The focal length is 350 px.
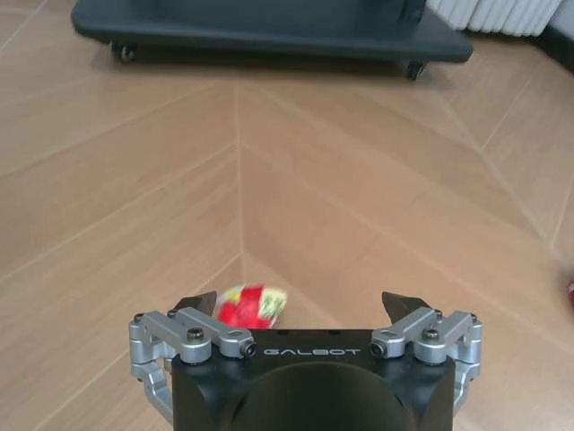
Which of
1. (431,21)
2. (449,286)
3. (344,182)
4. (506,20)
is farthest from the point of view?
(506,20)

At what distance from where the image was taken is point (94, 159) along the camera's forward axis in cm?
43.9

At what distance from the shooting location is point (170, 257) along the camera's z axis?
14.06 inches

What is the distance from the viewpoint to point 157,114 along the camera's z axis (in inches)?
20.41

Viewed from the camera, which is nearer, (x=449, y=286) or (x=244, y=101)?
(x=449, y=286)

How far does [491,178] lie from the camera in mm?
519

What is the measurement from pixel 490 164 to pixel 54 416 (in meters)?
0.613

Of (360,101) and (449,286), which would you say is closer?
(449,286)

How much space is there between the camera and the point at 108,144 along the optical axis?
0.460 meters

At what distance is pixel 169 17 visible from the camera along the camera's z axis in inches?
21.90

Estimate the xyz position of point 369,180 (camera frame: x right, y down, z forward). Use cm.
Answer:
(11.8, -5.1, 47.8)

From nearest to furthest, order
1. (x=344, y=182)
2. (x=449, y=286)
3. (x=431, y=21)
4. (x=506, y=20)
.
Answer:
1. (x=449, y=286)
2. (x=344, y=182)
3. (x=431, y=21)
4. (x=506, y=20)

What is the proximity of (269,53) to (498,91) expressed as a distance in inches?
18.99

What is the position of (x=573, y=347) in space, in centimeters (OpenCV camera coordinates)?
(28.9, 12.8, 34.5)

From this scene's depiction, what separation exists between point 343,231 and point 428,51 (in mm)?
435

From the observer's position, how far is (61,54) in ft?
1.971

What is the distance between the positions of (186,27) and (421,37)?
1.377 feet

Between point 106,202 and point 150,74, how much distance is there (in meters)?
0.298

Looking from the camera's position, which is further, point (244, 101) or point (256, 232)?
point (244, 101)

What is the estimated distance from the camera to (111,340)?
29.5 centimetres

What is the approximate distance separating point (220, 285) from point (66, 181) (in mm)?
229

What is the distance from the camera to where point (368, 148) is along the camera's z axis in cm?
52.9

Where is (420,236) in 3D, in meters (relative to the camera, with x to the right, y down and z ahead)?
(0.165, 0.022, 0.420)
